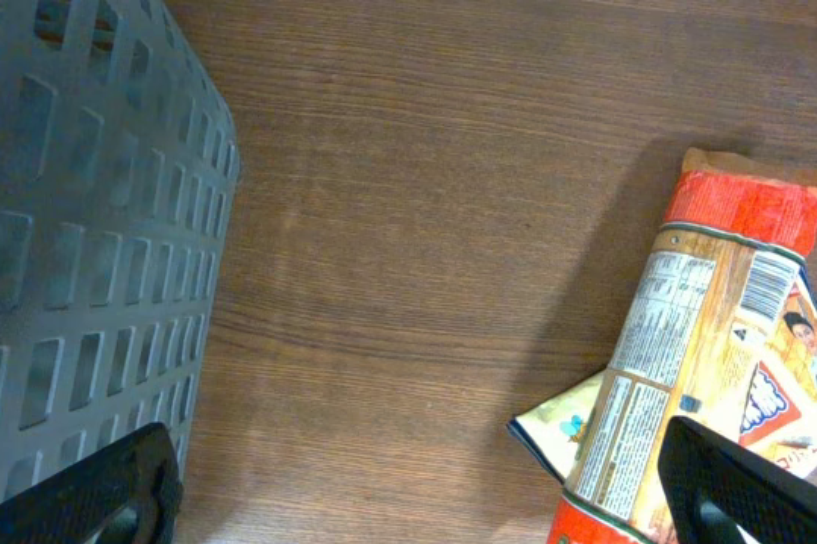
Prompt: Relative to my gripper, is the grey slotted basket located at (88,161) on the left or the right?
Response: Left.

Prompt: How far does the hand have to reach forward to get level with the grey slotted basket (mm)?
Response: 107 mm.

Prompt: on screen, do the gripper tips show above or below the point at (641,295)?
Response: Below.

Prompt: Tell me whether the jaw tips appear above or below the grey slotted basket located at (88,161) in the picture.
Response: Below.

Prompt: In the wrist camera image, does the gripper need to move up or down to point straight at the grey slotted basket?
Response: Up.

